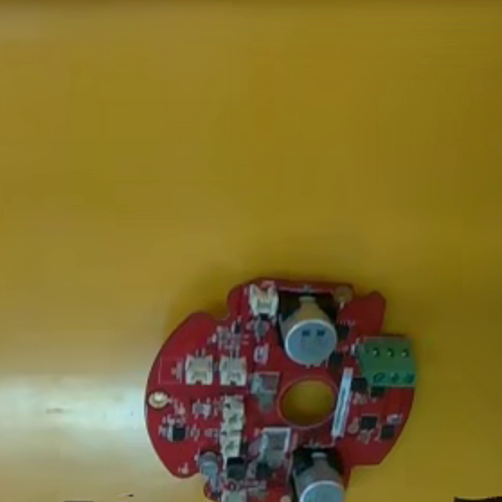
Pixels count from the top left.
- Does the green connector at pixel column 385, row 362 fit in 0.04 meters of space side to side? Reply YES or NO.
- YES
